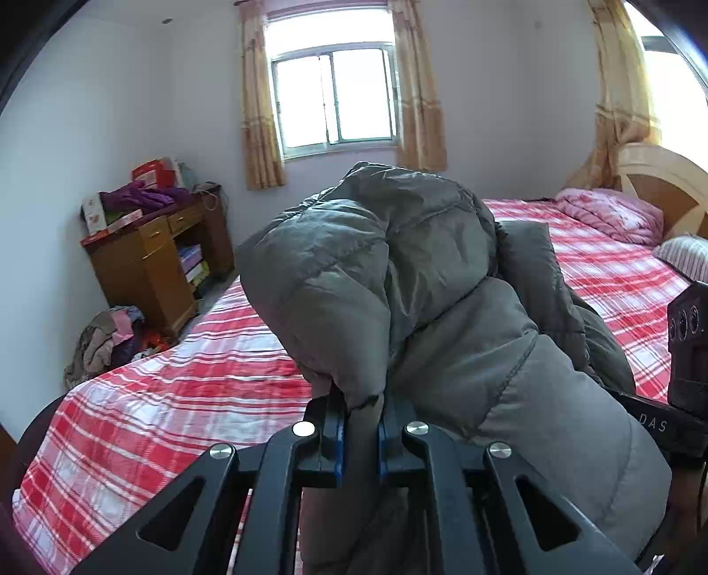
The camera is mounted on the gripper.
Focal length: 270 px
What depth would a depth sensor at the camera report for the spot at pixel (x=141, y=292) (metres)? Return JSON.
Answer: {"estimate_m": 1.23}
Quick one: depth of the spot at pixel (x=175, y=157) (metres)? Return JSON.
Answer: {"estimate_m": 1.80}
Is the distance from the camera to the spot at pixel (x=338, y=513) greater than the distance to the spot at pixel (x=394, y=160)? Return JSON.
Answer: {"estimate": false}
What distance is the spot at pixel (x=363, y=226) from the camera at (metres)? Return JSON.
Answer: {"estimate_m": 0.13}
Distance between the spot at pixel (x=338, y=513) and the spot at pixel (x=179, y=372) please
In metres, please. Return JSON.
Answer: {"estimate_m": 0.40}
